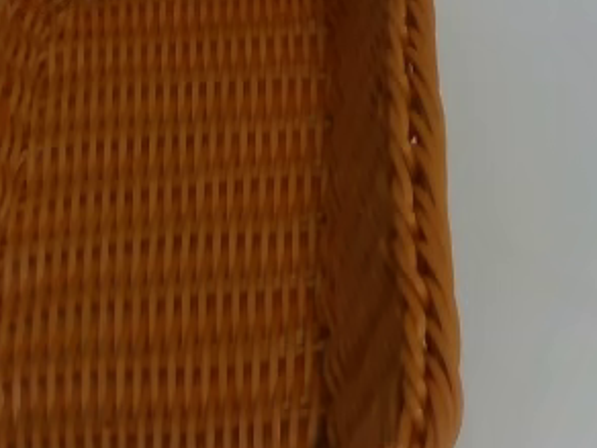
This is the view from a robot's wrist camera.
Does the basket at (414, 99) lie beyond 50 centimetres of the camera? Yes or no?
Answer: No
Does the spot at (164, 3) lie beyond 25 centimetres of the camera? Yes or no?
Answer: Yes
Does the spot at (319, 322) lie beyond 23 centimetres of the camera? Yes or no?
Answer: Yes
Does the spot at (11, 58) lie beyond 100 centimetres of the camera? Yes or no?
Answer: No
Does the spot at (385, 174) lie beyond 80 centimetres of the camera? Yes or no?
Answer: No
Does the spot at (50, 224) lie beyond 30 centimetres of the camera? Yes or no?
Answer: Yes
